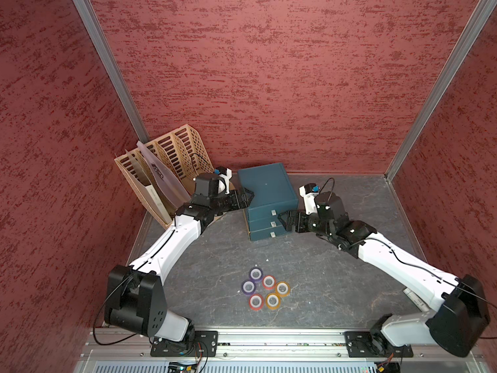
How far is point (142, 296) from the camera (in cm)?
42.4
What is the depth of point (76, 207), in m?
0.72
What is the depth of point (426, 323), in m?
0.49
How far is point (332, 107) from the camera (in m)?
0.98
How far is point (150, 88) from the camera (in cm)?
92.4
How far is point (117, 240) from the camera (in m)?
0.92
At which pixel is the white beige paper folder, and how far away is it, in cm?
(145, 181), 79.4 cm
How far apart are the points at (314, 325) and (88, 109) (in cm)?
101.5
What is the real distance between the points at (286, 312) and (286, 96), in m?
0.80
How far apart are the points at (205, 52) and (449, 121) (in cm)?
91.1
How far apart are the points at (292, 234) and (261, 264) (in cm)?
18.4
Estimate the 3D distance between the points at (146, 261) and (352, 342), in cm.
67.0
